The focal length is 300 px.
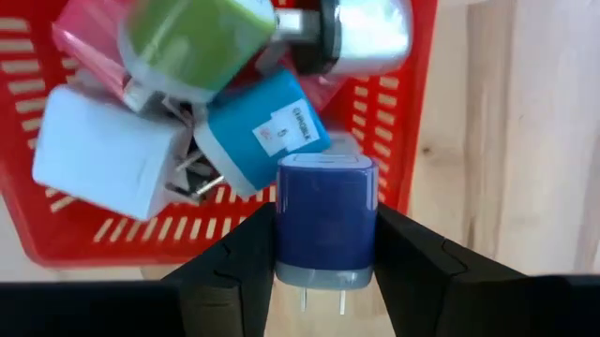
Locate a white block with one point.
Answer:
[108,153]

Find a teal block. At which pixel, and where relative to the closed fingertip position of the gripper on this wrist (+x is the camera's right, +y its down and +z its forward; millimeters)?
(258,128), offset (-25, -32, -1)

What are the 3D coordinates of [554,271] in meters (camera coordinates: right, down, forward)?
(0.194, 0.080, 0.228)

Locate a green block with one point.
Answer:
(197, 39)

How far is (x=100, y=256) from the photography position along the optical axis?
0.462 ft

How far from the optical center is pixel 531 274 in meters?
0.228

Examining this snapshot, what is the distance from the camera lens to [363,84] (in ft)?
0.475

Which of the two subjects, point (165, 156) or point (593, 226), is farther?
point (593, 226)

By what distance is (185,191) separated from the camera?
0.139m

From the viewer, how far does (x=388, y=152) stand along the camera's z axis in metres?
0.134

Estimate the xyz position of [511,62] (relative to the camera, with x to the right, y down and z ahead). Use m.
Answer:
(0.118, -0.057, 0.167)

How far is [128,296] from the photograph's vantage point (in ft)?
0.115

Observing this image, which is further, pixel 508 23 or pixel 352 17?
pixel 508 23

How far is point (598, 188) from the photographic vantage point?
0.202 metres

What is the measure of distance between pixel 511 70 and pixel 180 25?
0.573 feet

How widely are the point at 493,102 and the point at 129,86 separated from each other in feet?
0.608

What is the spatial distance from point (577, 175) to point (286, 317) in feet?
0.732

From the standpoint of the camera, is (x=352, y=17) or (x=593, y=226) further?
(x=593, y=226)

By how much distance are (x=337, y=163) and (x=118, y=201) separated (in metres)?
0.096

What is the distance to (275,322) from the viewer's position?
23.2 cm

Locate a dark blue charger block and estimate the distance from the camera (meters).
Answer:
(324, 220), 0.083 meters
